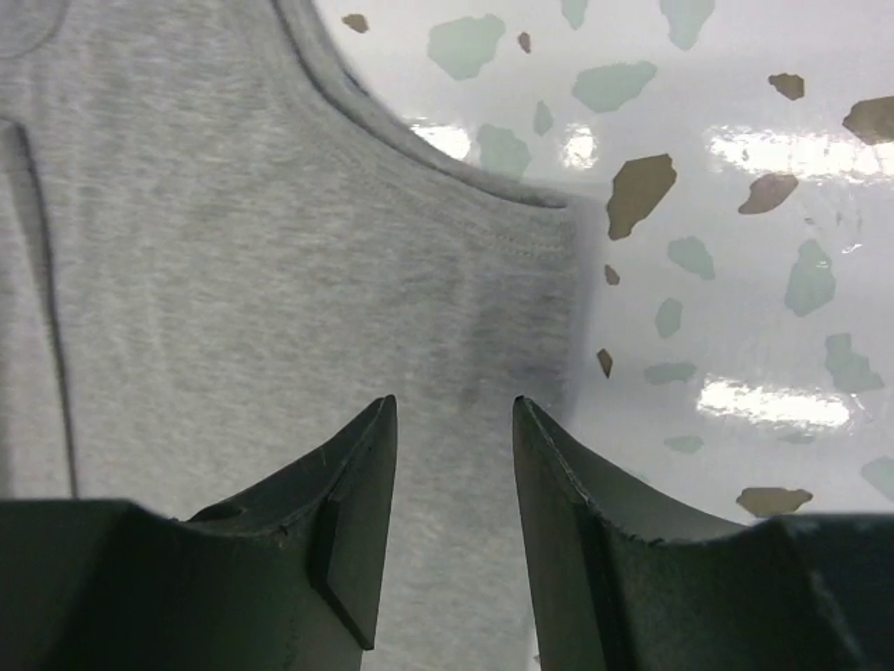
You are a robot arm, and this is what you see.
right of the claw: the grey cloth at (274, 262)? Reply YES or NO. NO
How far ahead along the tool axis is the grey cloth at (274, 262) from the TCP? 6.1 cm
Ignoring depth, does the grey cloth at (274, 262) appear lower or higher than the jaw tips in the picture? higher
